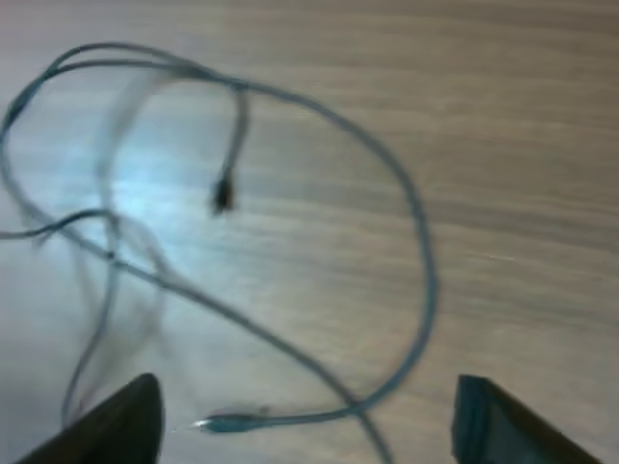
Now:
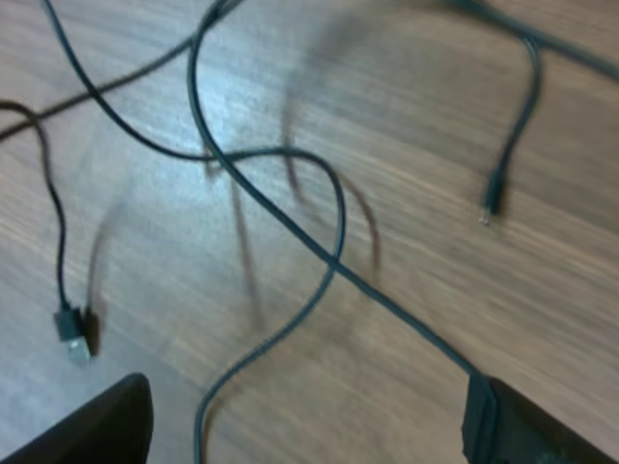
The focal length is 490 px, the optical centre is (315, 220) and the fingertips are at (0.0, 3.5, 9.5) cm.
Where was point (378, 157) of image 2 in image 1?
[149, 198]
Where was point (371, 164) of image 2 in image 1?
[147, 205]
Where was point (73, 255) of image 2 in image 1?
out of view
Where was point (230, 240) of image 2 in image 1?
[60, 288]
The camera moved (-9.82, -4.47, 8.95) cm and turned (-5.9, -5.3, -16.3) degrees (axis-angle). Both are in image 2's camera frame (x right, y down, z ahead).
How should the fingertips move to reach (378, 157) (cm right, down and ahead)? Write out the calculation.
In image 1: (149, 198)
Lens distortion: small
Without the rotation = (149, 198) rotated by (5.9, 5.3, 16.3) degrees = (215, 110)
Disparity in x = 215 - 378 = -163 px
Pixels from centre = 215 - 315 = -100 px
Depth = (focal length · move right - pixels from centre · move ahead) / disparity = (490 · (-9.82) - (-100) · 8.95) / (-163) = (-4811.8 - (-895)) / (-163) = -3916.8 / (-163) = 24.0 cm
Right of the camera = (x - centre x) · depth / focal length = (378 - 315) · 24.0 / 490 = 3.1 cm
Down from the camera = (y - centre y) · depth / focal length = (157 - 220) · 24.0 / 490 = -3.1 cm
Offset = (right, down, depth) - fingertips = (3.1, -3.1, 24.0) - (0.0, 3.5, 9.5) = (3.1, -6.6, 14.5) cm
Between the fingers? no
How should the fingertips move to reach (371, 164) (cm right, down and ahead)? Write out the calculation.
In image 1: (147, 205)
Lens distortion: small
Without the rotation = (147, 205) rotated by (5.9, 5.3, 16.3) degrees = (212, 116)
Disparity in x = 212 - 371 = -159 px
Pixels from centre = 212 - 315 = -103 px
Depth = (focal length · move right - pixels from centre · move ahead) / disparity = (490 · (-9.82) - (-103) · 8.95) / (-159) = (-4811.8 - (-921.85)) / (-159) = -3889.95 / (-159) = 24.5 cm
Right of the camera = (x - centre x) · depth / focal length = (371 - 315) · 24.5 / 490 = 2.8 cm
Down from the camera = (y - centre y) · depth / focal length = (164 - 220) · 24.5 / 490 = -2.8 cm
Offset = (right, down, depth) - fingertips = (2.8, -2.8, 24.5) - (0.0, 3.5, 9.5) = (2.8, -6.3, 15.0) cm
Between the fingers? no
